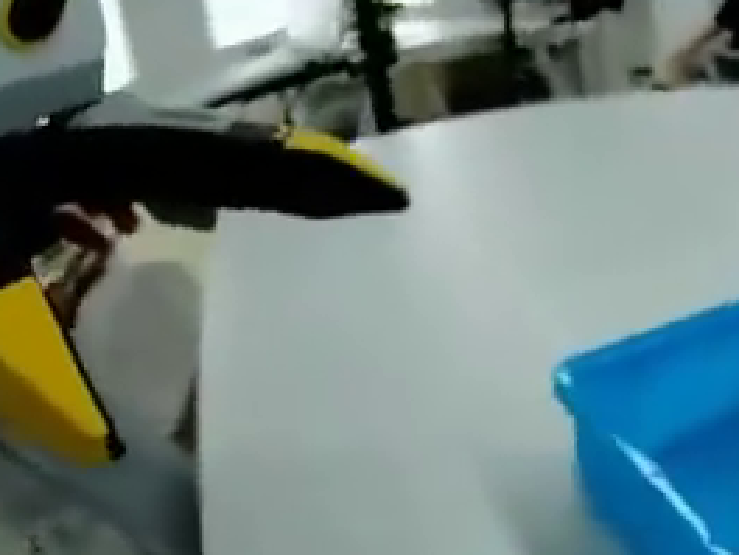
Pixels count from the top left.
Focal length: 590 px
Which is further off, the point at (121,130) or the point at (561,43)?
The point at (561,43)

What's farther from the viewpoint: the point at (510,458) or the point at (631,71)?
The point at (631,71)

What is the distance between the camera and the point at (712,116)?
63.7 cm

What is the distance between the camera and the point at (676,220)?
38.3 cm

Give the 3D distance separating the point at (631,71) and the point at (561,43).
239.7 cm

